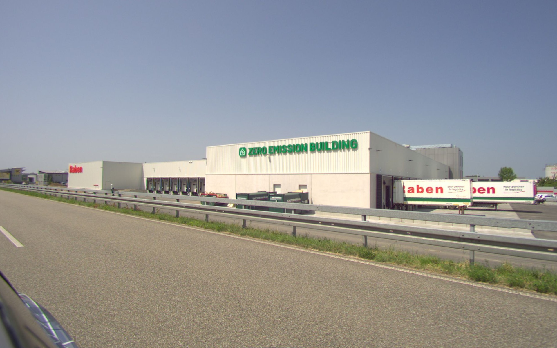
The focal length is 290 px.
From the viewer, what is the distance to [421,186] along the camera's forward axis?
31.3 m

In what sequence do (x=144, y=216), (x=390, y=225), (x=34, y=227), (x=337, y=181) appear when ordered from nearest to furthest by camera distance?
(x=34, y=227) < (x=144, y=216) < (x=390, y=225) < (x=337, y=181)

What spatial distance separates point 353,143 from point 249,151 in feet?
47.0

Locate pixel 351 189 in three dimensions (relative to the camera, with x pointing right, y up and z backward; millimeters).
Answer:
(7879, -1617, -29460)

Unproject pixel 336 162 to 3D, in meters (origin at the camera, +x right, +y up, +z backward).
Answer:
(6.56, 1.09, -30.75)

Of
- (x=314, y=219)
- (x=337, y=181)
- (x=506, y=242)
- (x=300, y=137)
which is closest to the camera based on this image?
(x=506, y=242)

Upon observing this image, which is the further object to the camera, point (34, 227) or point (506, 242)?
point (506, 242)

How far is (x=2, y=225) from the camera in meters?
9.46

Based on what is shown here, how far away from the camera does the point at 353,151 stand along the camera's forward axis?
97.1ft

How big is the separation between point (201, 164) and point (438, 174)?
5361 centimetres

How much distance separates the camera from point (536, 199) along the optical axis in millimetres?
38296

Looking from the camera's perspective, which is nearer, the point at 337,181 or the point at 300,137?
the point at 337,181

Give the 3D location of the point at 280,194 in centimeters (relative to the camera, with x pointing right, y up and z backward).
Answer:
(67, -204, -2834)

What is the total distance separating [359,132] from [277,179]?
11.2 meters

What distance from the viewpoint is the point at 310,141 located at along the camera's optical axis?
32.8m

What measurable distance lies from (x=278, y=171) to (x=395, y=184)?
531 inches

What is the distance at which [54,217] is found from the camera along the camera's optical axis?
11479 mm

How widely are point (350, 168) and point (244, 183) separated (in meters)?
14.7

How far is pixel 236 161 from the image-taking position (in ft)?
131

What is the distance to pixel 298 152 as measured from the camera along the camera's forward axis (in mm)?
33642

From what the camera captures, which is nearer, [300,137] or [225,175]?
[300,137]

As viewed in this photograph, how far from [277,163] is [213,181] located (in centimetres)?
1171

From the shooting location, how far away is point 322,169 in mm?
31760
